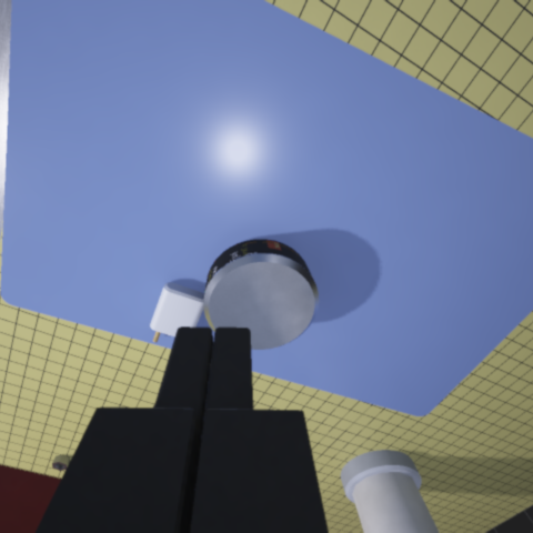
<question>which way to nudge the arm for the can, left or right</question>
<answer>Easy: right.</answer>
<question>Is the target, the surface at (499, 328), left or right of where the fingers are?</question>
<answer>For the surface at (499, 328), it's right.</answer>
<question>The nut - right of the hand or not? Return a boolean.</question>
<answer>False</answer>
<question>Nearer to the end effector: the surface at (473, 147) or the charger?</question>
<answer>The charger is the closer one.</answer>
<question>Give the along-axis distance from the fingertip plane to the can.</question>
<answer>Roughly 3.9 in ahead of the tips.</answer>
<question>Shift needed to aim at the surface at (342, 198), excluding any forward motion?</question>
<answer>Translate 3.2 in to the right and 0.8 in up.</answer>
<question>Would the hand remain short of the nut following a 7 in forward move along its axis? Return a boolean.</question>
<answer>False</answer>
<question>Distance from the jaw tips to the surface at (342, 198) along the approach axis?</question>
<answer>That'd be 5.3 in.</answer>
